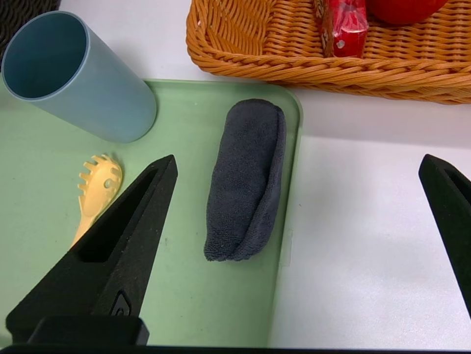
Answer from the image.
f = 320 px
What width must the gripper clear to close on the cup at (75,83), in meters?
About 0.066 m
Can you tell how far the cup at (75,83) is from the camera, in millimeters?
About 214 mm
